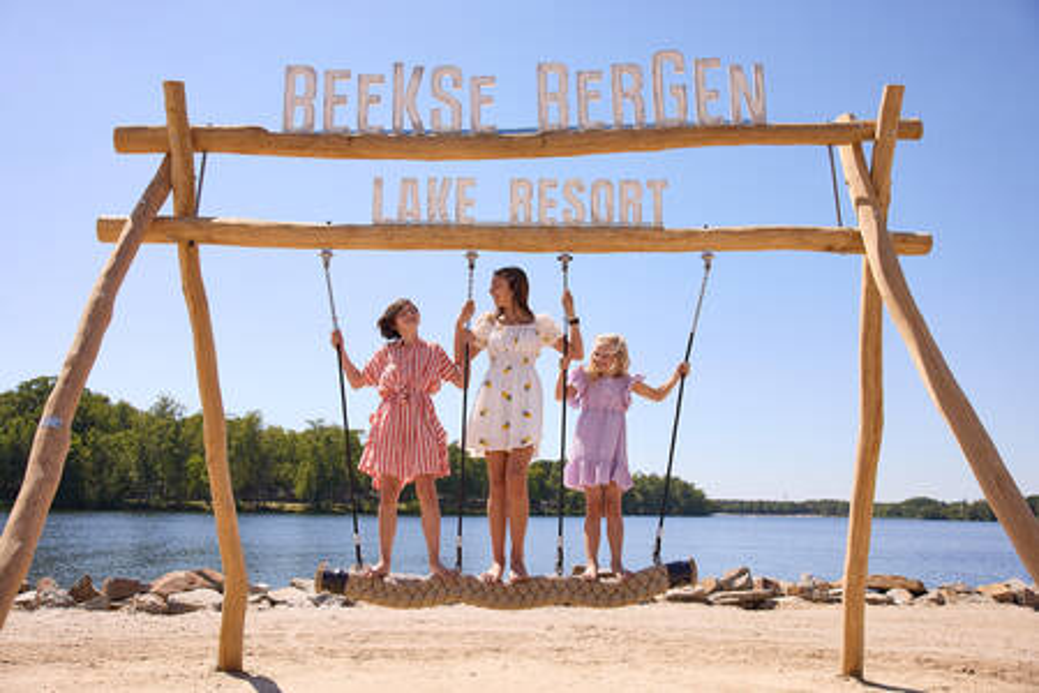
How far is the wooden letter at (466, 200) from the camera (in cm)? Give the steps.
Opposite edges: (465, 177), (464, 222)
True size ≈ 34.0 cm
Size in the image = √((465 − 464)² + (222 − 177)²) = 45 px
Focal length ≈ 910 px
Distance from the camera = focal length × true size ÷ size in the image = 910 × 34.0 ÷ 45 = 687.6 cm
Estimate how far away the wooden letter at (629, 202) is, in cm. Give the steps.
Opposite edges: (630, 179), (630, 223)
True size ≈ 32.7 cm
Size in the image = 223 − 179 = 44 px
Distance from the camera = focal length × true size ÷ size in the image = 910 × 32.7 ÷ 44 = 676.3 cm
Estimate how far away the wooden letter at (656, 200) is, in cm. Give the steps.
Opposite edges: (656, 179), (656, 226)
True size ≈ 35.1 cm
Size in the image = 226 − 179 = 47 px
Distance from the camera = focal length × true size ÷ size in the image = 910 × 35.1 ÷ 47 = 679.6 cm
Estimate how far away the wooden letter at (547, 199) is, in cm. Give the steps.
Opposite edges: (547, 179), (547, 223)
True size ≈ 33.1 cm
Size in the image = 223 − 179 = 44 px
Distance from the camera = focal length × true size ÷ size in the image = 910 × 33.1 ÷ 44 = 684.6 cm
